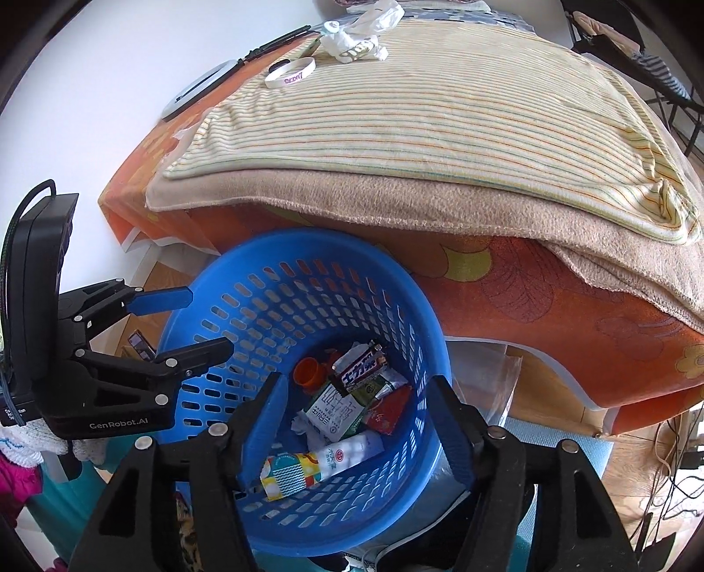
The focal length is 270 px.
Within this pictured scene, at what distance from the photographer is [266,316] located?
1.005 feet

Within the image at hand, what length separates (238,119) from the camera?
216 mm

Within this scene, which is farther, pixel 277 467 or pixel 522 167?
pixel 277 467

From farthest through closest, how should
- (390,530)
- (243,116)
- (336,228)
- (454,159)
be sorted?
(390,530) → (243,116) → (336,228) → (454,159)

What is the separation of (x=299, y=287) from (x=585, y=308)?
0.853 ft

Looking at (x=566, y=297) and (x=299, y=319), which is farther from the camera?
(x=299, y=319)

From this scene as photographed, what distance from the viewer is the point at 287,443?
1.119 feet

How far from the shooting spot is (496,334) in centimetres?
22.8

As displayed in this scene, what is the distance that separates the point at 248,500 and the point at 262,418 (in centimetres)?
17.8

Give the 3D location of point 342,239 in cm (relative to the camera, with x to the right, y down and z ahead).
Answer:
(-0.8, -4.8, 19.0)

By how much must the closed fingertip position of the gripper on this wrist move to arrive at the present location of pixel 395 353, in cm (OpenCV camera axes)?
(5.3, 2.6, 21.9)

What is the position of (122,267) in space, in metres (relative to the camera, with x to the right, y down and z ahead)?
(-0.720, -0.120, 0.605)

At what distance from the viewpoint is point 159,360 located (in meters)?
0.119

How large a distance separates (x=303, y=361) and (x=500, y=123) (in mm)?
387

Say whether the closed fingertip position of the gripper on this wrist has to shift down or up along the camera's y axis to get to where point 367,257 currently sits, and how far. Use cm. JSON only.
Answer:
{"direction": "up", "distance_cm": 7.0}

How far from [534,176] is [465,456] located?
5.46 inches

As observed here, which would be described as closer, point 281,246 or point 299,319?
point 281,246

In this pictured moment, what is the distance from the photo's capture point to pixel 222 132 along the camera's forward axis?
0.216m

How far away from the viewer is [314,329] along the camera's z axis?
376 mm

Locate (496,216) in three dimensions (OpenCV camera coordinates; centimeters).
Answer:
(6.8, -4.3, 11.2)

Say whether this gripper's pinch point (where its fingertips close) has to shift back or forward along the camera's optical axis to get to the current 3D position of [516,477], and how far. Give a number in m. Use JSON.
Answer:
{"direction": "back", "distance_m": 0.078}

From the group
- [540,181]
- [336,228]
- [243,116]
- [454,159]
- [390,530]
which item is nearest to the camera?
[540,181]

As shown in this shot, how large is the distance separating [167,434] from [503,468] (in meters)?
0.251

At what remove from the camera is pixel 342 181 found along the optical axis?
5.68 inches

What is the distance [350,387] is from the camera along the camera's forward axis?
34.0 cm

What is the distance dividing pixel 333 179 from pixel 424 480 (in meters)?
0.179

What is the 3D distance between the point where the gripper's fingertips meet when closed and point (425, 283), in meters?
0.098
